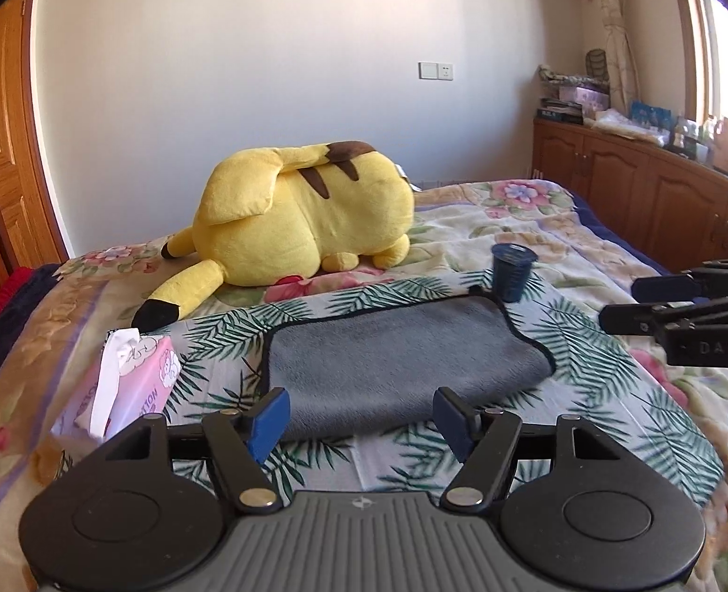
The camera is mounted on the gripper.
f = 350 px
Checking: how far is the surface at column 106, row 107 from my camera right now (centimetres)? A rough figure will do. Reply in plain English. I'd say 107 cm.
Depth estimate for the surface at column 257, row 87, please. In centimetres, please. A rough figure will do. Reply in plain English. Its depth is about 124 cm.
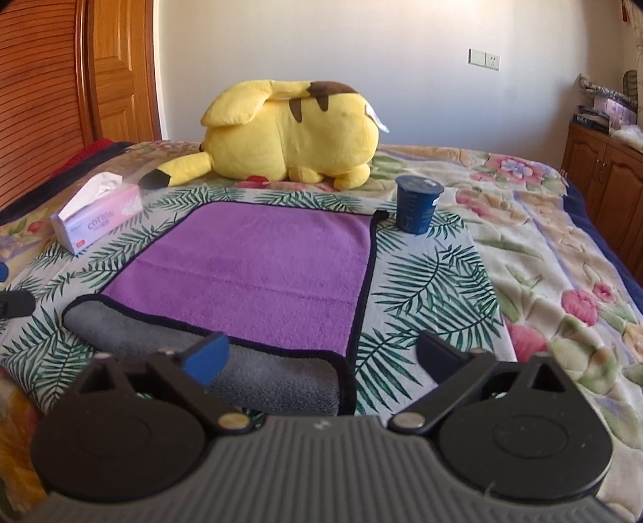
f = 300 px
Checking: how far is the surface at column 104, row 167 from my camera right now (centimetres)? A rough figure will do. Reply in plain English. I'd say 64 cm.
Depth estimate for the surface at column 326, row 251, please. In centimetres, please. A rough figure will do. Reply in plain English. Its depth is about 35 cm.
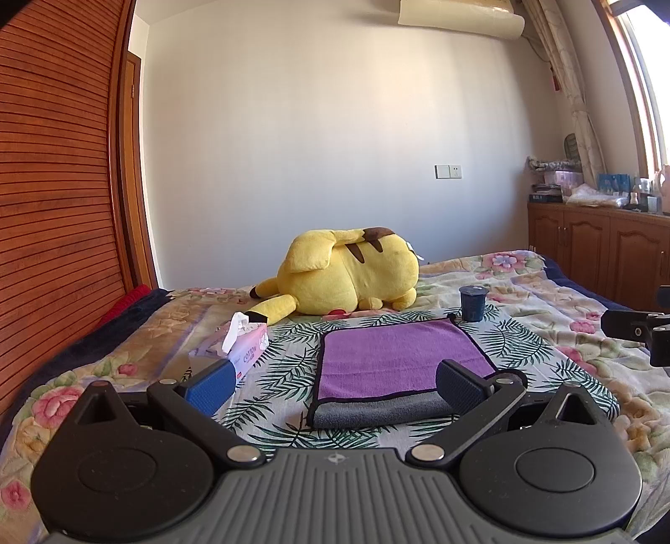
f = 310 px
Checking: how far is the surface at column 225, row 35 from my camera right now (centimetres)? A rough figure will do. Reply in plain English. I'd say 141 cm.
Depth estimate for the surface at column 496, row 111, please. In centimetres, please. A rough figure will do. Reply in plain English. Its depth is about 159 cm.
